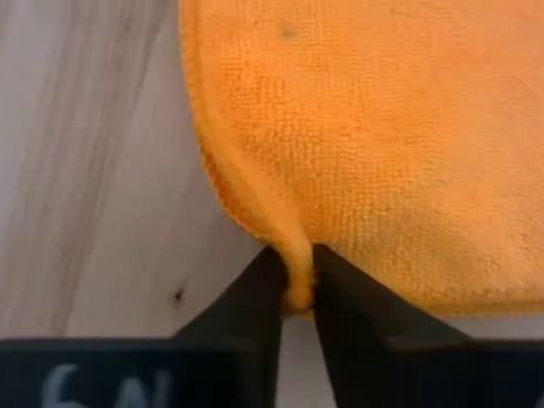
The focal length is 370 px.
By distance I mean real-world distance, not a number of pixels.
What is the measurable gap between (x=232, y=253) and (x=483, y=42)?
9.8cm

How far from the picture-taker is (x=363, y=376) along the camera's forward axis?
0.211 feet

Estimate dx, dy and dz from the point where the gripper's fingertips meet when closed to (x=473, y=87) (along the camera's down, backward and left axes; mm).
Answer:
(-54, -1, -51)

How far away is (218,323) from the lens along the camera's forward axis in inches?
2.49

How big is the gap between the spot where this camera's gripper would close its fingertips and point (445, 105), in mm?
64

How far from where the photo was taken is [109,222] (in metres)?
0.10

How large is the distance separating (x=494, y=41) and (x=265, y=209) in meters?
0.09

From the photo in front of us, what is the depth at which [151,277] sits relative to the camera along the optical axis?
10.4 centimetres

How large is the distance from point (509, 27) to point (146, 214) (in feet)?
0.40

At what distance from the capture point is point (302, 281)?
3.74 inches

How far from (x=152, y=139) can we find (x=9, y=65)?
0.05 meters

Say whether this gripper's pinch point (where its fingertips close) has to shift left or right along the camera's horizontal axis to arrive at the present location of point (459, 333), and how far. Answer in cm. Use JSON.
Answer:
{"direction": "right", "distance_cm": 2.1}

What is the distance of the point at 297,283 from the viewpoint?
9.5cm

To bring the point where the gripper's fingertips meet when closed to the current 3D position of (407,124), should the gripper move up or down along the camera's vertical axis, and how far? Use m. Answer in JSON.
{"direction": "up", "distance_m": 0.042}

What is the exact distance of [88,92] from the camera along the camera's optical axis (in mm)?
105

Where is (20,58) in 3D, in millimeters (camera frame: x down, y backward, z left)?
(-42, -105, 73)

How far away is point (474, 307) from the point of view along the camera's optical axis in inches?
4.09

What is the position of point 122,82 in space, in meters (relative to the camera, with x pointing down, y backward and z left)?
(-0.035, -0.105, 0.043)

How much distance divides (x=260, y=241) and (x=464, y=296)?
5.9cm

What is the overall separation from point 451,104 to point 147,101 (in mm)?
89

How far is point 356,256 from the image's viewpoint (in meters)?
0.10

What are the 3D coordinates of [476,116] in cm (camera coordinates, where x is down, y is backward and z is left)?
(-2.6, -11.0, -6.1)
